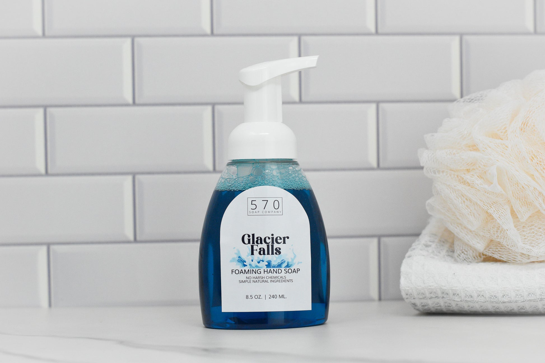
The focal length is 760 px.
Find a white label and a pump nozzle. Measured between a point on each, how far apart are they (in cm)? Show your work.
White label: pixel (265, 252), depth ≈ 45.5 cm
Pump nozzle: pixel (265, 112), depth ≈ 47.1 cm
Gap in the image plane ≈ 8.5 cm
Depth gap = 47.1 - 45.5 = 1.6 cm
Straight-line distance = √(gap in the image plane² + depth gap²) = √(8.5² + 1.6²) = 8.6 cm
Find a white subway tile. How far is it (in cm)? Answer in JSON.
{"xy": [129, 139], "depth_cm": 58.2}
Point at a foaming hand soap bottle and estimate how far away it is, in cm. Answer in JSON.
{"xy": [264, 222], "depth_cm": 45.6}
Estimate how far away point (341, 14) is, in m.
0.587
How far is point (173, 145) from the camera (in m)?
0.583
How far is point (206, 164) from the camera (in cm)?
58.3
